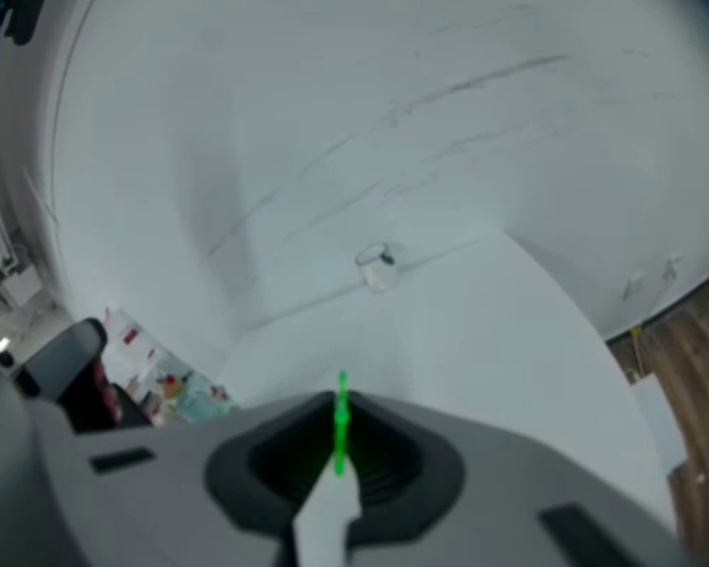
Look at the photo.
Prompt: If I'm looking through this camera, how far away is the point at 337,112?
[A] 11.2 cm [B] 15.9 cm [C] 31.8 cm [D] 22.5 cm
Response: [C] 31.8 cm

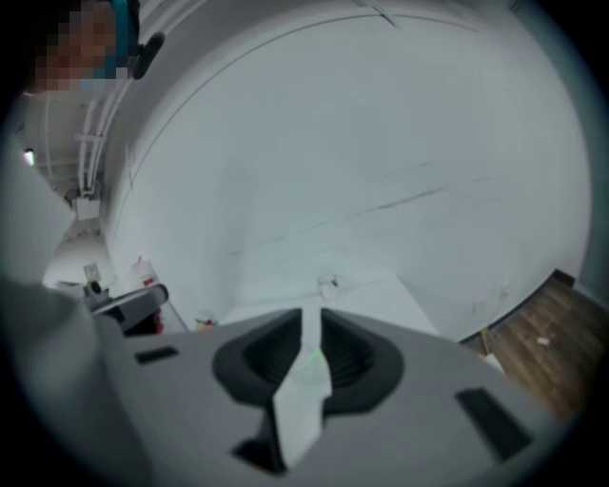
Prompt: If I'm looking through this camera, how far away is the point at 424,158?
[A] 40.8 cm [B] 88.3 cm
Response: [A] 40.8 cm

